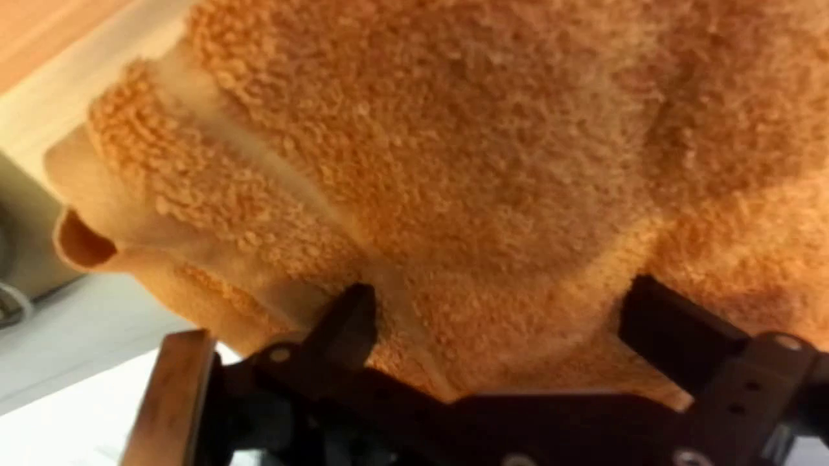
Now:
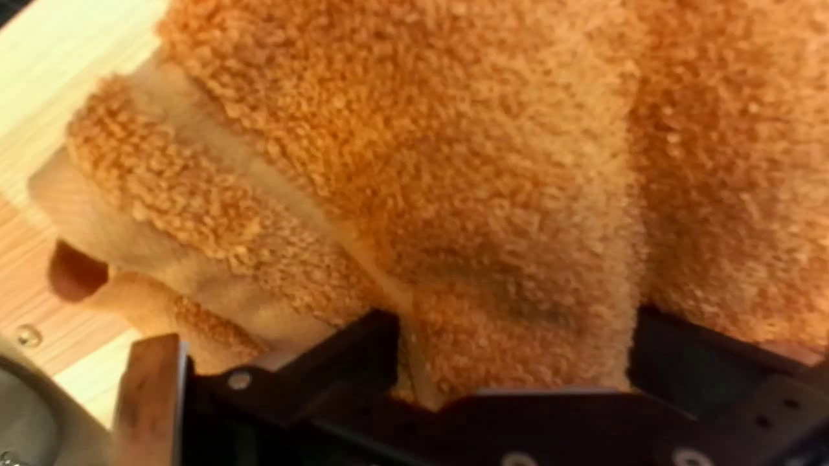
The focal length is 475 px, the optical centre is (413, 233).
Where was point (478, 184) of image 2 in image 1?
moved
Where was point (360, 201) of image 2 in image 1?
moved
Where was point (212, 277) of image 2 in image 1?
moved
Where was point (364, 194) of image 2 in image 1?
moved
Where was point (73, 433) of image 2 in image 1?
[22, 243]
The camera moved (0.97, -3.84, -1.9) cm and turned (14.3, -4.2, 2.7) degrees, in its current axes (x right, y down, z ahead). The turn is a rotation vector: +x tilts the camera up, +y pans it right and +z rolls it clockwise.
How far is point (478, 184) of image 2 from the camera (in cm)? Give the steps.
Same point in image 1: it moved, so can't triangulate
Depth ≈ 11.1 cm
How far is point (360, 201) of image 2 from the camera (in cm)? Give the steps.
Same point in image 1: it moved, so can't triangulate
Depth ≈ 12.1 cm
